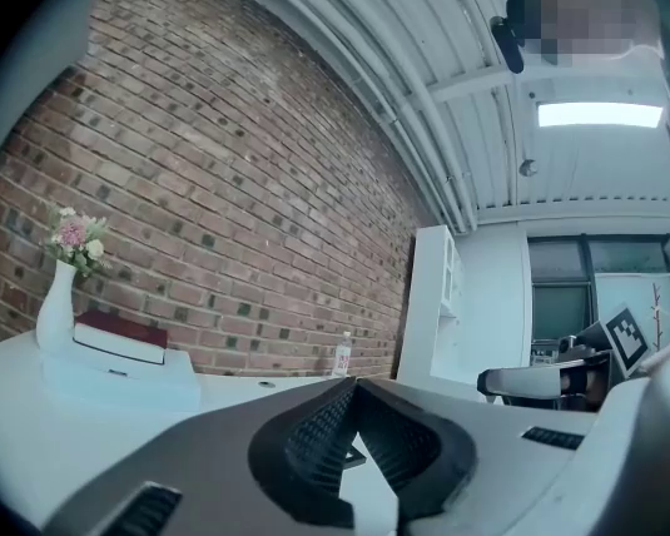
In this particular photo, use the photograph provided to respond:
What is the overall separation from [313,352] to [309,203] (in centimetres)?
67.4

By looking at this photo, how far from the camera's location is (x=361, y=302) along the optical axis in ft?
3.479

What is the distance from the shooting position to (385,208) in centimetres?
129.5

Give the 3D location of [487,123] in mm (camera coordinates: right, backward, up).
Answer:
(1362, -1188, 1397)

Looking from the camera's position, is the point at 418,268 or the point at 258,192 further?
the point at 418,268

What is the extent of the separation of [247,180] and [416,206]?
158.8 cm

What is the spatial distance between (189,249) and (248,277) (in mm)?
210

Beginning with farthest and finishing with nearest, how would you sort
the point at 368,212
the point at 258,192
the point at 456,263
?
the point at 456,263
the point at 368,212
the point at 258,192

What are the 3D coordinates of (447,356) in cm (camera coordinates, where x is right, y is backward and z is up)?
(110.7, -155.9, -88.2)

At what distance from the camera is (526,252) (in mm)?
1705

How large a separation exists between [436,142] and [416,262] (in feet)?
3.550

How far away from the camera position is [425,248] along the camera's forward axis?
1.427 meters

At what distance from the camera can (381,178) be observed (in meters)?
1.284

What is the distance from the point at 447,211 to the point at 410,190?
2.576 feet

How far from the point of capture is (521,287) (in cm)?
162.7

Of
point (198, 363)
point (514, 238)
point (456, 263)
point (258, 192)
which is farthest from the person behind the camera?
point (514, 238)

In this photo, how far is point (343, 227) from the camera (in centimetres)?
99.1

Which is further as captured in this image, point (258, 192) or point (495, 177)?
point (495, 177)

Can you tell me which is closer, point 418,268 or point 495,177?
point 418,268

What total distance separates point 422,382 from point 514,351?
1459 millimetres

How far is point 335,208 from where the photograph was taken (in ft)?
3.118

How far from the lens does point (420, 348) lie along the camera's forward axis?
1.162m

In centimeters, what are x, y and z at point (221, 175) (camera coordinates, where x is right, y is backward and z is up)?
(-39.5, -58.1, 31.5)
